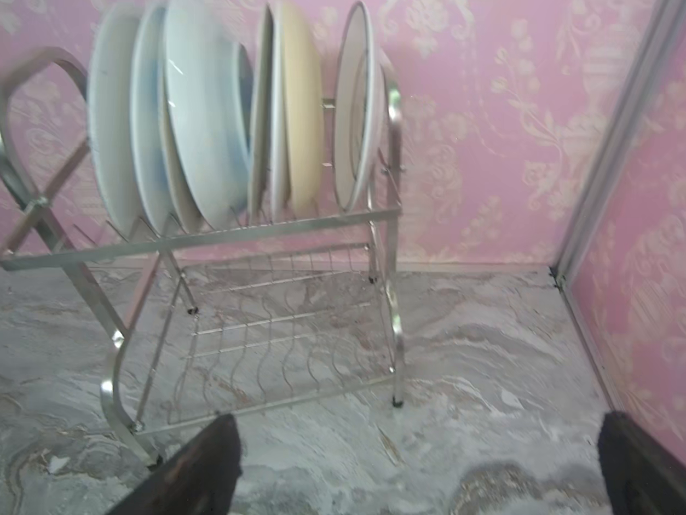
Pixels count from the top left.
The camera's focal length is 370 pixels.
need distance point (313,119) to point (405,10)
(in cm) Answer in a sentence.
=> The 3D distance between point (313,119) and point (405,10) comes to 27.6 centimetres.
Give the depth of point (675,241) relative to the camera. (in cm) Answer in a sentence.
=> Point (675,241) lies at roughly 42.3 centimetres from the camera.
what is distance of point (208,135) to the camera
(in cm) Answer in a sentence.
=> Looking through the camera, point (208,135) is about 30.6 centimetres away.
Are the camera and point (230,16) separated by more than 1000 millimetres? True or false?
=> false
